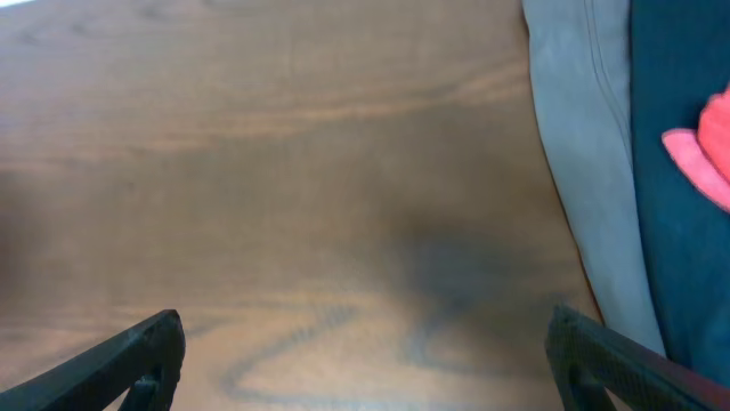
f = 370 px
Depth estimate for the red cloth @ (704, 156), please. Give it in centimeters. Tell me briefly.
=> Seen from the camera, the red cloth @ (704, 156) lies at a depth of 23.1 cm.
